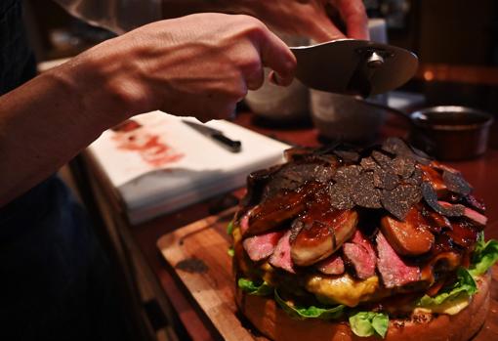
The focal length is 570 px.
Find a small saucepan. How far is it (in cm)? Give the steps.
Location: (442, 129)
Endpoints: (347, 106), (485, 139)
Span in the image = sqrt((485 - 347)^2 + (139 - 106)^2) = 142 px
Physical span ≈ 21.0 cm
Distance from the camera = focal length * physical span / span in the image = 570 * 21.0 / 142 = 84.3 cm
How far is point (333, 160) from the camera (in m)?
0.635
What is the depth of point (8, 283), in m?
0.789
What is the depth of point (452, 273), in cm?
56.1
